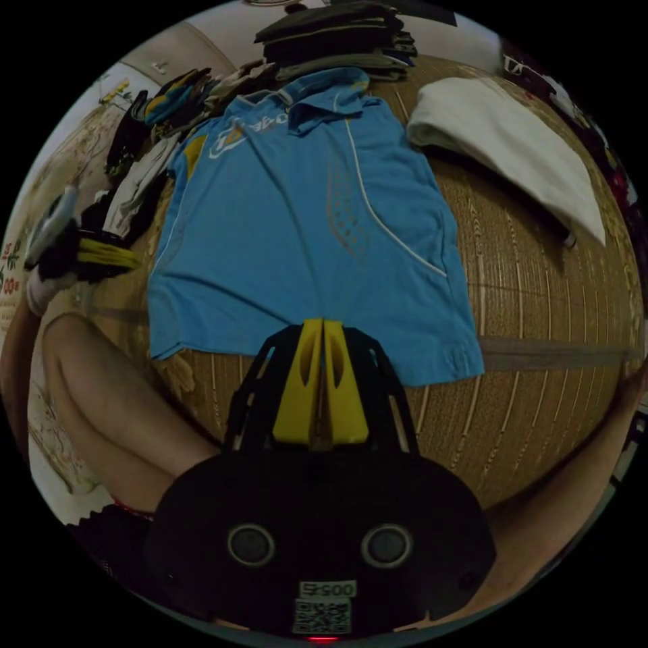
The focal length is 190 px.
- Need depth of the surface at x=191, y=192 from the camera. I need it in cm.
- Its depth is about 21.2 cm.
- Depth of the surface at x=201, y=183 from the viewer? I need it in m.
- 0.206 m, roughly.
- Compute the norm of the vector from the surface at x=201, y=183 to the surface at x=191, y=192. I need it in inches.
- Straight line: 0.9 in.
